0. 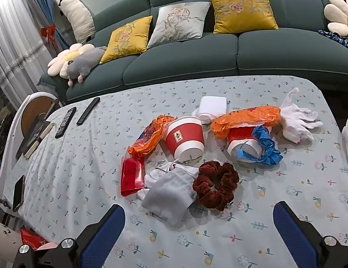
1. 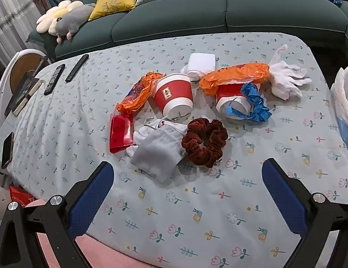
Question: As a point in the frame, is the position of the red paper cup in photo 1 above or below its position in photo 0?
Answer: Above.

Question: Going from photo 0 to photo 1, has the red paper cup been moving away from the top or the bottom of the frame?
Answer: The bottom.

